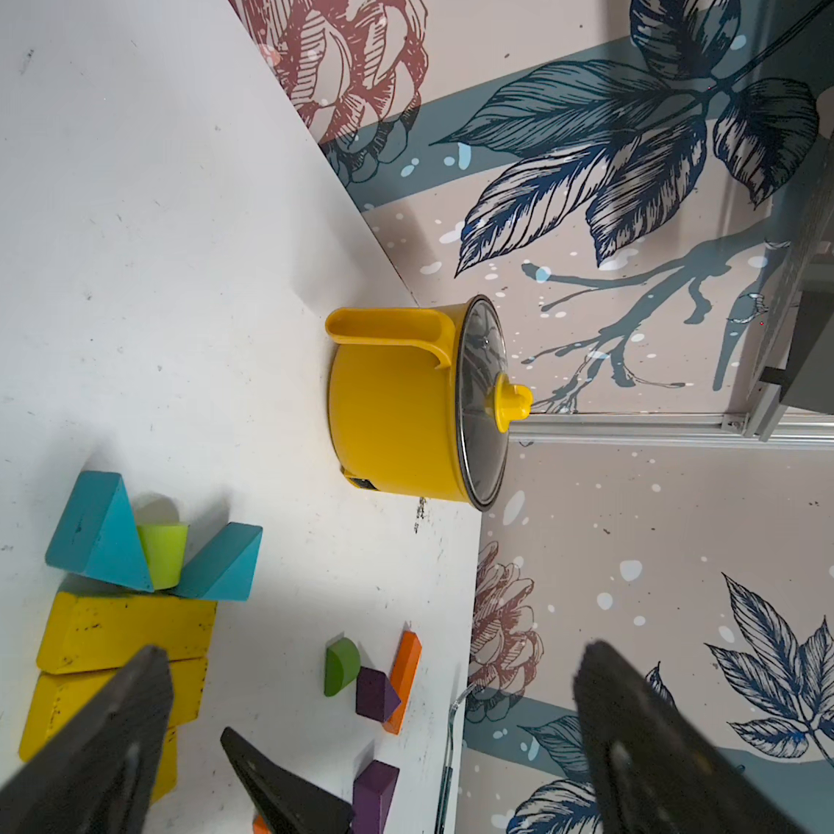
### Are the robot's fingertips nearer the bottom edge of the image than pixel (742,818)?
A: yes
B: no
B

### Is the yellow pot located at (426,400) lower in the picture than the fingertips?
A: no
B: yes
A

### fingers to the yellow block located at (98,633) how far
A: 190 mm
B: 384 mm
A

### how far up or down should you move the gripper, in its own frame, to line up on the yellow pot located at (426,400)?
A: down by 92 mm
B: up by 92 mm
A

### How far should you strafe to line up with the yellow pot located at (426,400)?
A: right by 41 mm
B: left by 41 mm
A

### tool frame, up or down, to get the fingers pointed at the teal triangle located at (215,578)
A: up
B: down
B

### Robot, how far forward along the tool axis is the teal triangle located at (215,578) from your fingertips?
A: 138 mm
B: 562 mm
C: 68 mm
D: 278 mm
A

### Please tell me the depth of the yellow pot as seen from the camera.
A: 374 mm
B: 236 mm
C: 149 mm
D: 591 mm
A

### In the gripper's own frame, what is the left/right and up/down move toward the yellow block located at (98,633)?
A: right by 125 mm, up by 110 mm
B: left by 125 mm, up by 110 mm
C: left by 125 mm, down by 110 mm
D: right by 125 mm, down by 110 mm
C

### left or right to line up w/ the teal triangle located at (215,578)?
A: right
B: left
B

